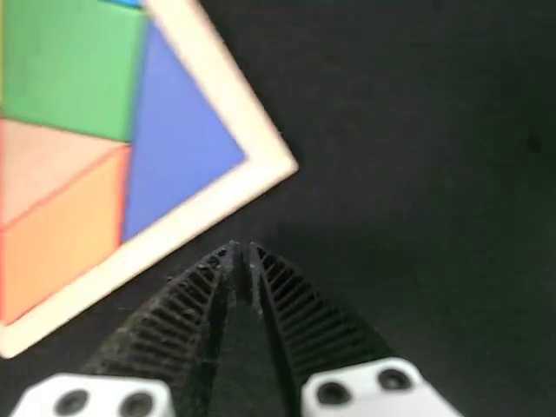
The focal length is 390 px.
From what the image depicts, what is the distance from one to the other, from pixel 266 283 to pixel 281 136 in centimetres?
5.0

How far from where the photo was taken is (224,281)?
0.375 ft

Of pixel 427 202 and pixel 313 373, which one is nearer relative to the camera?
pixel 313 373

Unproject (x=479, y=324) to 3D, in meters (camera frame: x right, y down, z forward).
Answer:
(0.085, 0.051, 0.164)

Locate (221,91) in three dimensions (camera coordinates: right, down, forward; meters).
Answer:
(-0.016, -0.035, 0.125)

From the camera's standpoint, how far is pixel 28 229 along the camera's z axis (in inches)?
5.30

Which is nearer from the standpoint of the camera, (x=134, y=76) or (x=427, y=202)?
(x=134, y=76)

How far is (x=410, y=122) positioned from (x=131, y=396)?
0.377 feet

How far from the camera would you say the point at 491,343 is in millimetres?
168

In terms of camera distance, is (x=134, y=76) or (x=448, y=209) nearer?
(x=134, y=76)

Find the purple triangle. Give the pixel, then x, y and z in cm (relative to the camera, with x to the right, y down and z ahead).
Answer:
(169,144), at (-3.4, -1.9, 12.9)

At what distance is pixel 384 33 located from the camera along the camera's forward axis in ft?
0.41

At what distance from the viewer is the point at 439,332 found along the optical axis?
0.538 ft

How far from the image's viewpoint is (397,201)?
0.474ft

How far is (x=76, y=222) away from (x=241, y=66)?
0.08 meters

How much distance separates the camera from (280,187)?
0.456 ft

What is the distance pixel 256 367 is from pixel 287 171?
8.4 cm

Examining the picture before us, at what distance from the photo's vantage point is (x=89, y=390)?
0.07m
